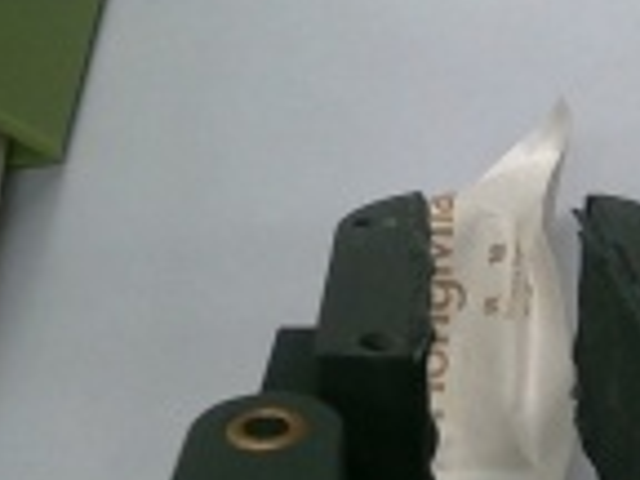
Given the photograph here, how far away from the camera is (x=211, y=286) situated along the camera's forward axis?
0.561 ft

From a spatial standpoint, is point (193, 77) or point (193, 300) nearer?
point (193, 300)

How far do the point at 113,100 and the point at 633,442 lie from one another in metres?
0.150

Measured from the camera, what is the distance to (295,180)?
180 millimetres

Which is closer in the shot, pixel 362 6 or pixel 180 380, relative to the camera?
pixel 180 380

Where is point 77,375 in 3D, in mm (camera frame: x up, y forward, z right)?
(-22, 167, -40)

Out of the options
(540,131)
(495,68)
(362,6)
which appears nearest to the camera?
(540,131)

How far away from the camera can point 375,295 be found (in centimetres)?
8.6

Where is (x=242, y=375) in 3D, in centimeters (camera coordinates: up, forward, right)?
(-2.2, 15.9, -1.2)

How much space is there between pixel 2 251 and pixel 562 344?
11.5 cm

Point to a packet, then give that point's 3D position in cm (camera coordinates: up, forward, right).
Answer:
(495, 331), at (-1.1, 11.3, 2.1)

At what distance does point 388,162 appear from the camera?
0.178m

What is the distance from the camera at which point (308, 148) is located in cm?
18.4

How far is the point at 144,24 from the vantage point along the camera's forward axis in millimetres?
217

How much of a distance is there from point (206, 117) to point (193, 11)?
0.034 metres

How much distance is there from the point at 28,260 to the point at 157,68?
0.050 m

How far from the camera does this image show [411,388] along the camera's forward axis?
0.253 ft

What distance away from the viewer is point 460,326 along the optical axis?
4.62 inches
